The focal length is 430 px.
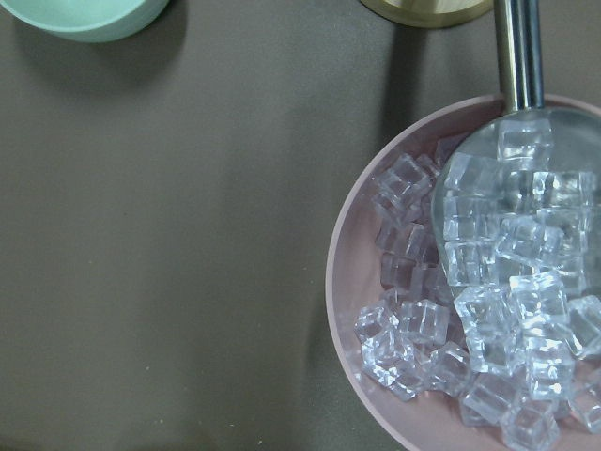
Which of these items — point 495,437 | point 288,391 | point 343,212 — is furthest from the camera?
point 288,391

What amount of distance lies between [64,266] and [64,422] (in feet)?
0.379

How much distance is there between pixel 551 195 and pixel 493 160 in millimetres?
37

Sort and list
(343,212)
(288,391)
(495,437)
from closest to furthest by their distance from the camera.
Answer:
1. (343,212)
2. (495,437)
3. (288,391)

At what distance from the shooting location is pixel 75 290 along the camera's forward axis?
0.326m

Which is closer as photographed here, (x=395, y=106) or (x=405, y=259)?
(x=405, y=259)

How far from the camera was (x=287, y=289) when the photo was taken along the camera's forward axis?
32.1 cm

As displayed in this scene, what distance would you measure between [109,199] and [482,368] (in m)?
0.278

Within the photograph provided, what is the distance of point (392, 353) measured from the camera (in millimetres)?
251

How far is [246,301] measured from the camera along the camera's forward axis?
0.321 metres

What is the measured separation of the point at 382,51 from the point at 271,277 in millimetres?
189

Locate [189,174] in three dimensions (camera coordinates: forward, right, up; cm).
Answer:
(32.7, -8.5, 3.8)

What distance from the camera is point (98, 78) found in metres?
0.333

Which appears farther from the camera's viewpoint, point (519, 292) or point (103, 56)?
point (103, 56)

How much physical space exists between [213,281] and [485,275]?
0.618 ft

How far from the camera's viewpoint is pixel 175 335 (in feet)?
1.057

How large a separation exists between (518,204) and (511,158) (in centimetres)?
2.6

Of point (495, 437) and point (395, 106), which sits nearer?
point (495, 437)

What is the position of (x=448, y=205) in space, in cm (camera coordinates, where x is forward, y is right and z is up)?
(23.5, 7.9, 1.0)

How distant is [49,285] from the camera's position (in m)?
0.327

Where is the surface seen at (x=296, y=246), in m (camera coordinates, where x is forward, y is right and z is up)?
(0.322, -0.004, -0.017)

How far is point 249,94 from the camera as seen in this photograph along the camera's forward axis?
1.077ft

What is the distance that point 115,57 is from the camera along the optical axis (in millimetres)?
334
